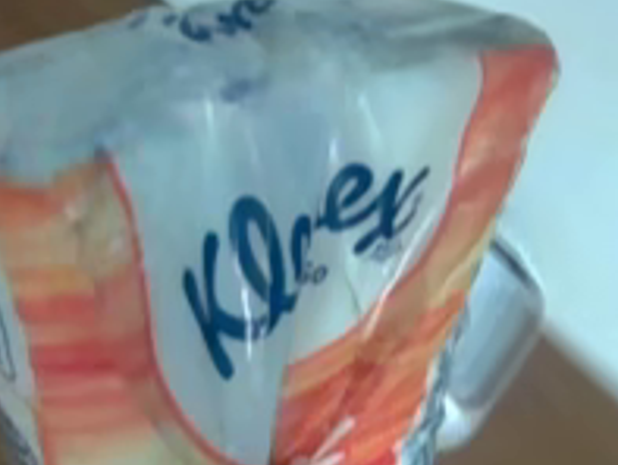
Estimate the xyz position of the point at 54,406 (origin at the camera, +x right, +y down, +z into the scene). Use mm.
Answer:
(-20, 14, 80)

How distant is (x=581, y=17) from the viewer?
0.482m

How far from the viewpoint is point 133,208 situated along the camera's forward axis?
3.11 inches

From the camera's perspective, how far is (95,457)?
0.080 m

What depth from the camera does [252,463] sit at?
83 millimetres

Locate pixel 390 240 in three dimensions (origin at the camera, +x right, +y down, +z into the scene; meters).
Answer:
(0.007, 0.001, 0.097)

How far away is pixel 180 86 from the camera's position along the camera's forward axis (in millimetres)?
88

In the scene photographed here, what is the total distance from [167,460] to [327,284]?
2.2 cm

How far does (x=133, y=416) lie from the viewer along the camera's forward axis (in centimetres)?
8.0

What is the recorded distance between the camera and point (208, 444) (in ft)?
0.268

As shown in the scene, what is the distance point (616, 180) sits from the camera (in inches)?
22.63

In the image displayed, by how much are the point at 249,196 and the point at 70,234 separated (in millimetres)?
16

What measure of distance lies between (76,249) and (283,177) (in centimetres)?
1.9

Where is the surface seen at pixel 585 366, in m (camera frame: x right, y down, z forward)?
(0.197, 0.095, 0.769)

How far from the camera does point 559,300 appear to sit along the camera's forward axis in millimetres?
704
